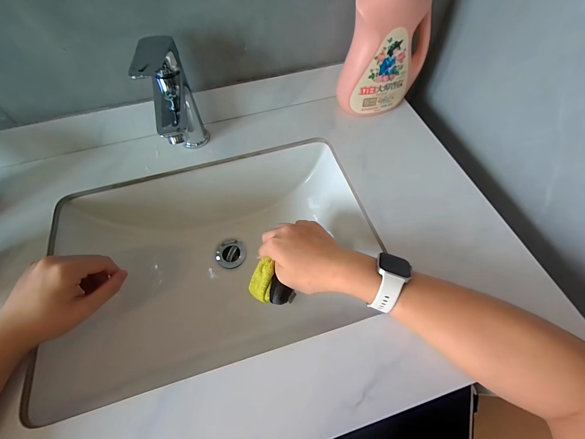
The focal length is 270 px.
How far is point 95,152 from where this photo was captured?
0.454 meters

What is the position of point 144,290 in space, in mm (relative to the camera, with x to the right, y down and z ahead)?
(-209, 101, 379)

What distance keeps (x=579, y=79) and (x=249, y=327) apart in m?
0.542

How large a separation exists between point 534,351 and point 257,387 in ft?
0.868

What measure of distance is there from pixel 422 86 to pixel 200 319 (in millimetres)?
614

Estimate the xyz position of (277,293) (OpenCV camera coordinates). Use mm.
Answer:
(-19, 94, 342)

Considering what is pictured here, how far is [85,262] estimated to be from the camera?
315mm

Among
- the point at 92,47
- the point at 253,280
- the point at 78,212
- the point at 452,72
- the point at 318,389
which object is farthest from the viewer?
the point at 92,47

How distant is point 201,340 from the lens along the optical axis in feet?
1.351

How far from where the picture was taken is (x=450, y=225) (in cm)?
36.9

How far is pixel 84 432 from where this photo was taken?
0.271 metres

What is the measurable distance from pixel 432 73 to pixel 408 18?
0.633 ft

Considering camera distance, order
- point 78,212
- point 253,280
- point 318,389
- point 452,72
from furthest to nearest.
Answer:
point 452,72, point 78,212, point 253,280, point 318,389

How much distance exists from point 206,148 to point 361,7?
0.309m

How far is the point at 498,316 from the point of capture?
9.98 inches

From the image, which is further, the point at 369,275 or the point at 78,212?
the point at 78,212

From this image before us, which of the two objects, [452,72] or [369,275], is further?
[452,72]

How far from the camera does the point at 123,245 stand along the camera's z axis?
1.486 feet

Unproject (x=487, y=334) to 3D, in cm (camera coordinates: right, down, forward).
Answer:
(18.1, 10.7, 24.9)

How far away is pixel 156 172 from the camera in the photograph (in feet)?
1.408

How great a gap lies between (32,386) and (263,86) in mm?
504

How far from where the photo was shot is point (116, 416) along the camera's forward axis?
0.901ft
